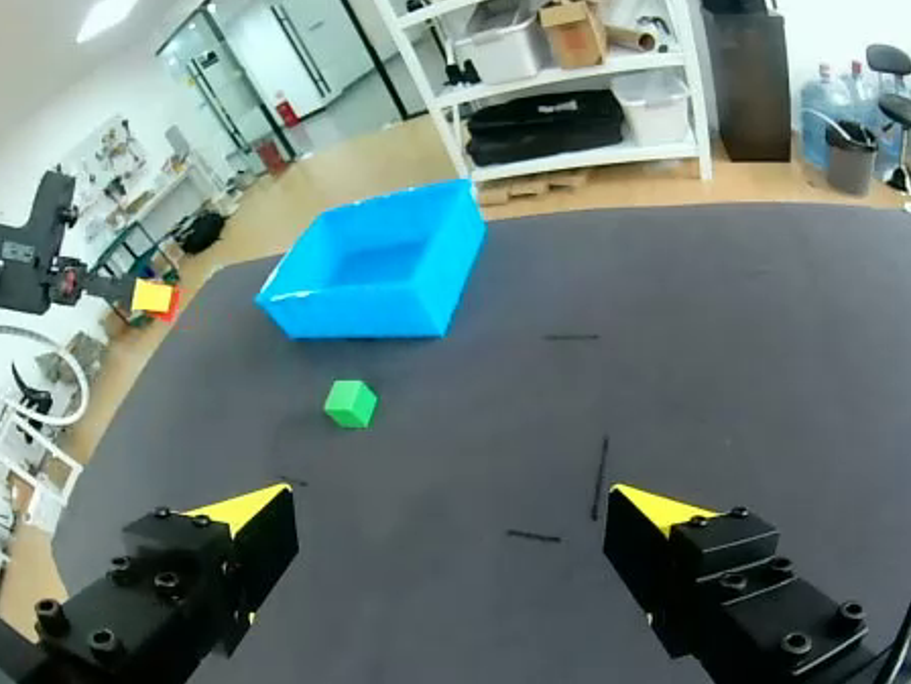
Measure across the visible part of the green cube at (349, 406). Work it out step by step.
Physical size ≈ 4.4 cm
Edges: (343, 427), (358, 380)
Apparent size = sqrt((358 - 343)^2 + (427 - 380)^2) = 49 px
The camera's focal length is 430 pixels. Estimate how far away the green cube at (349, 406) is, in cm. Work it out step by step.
Depth = focal length * physical size / apparent size = 430 * 4.4 / 49 = 38.6 cm
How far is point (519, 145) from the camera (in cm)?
176.7
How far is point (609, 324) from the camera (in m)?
0.342
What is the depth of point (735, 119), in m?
1.383
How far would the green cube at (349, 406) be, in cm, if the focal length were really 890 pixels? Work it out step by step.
Depth = focal length * physical size / apparent size = 890 * 4.4 / 49 = 79.9 cm
